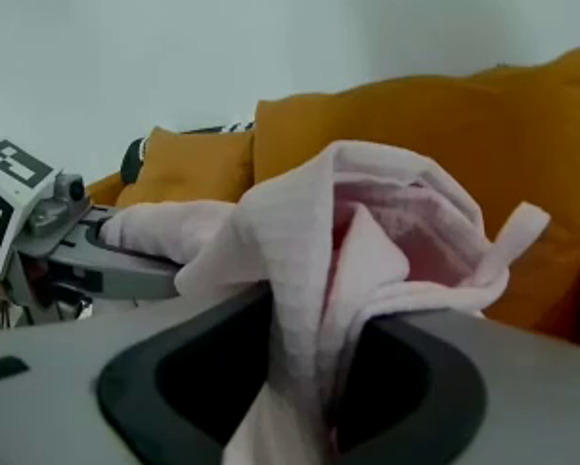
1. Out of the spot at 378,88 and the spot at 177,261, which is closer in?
spot at 177,261
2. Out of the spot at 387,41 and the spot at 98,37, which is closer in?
spot at 387,41
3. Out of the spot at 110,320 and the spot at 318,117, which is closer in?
spot at 110,320
